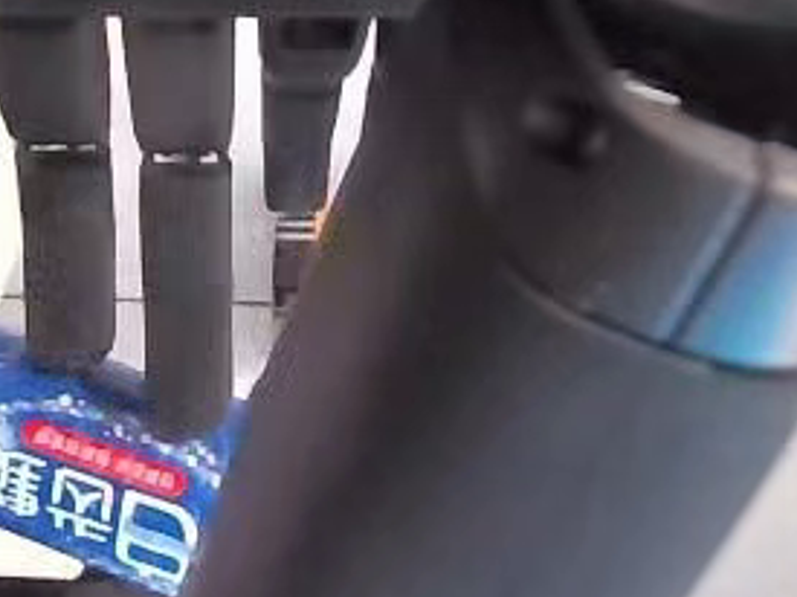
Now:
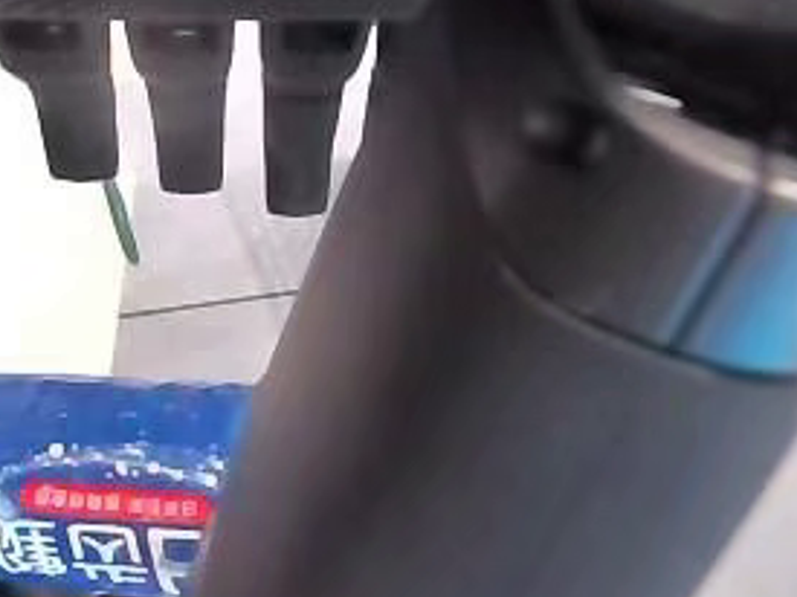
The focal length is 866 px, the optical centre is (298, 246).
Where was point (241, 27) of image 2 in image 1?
on the gripper
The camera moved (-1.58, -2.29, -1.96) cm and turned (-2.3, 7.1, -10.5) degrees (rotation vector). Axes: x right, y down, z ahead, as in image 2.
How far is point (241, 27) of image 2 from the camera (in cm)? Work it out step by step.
In image 1: it moves with the camera, so can't triangulate
Estimated depth ≈ 11.1 cm
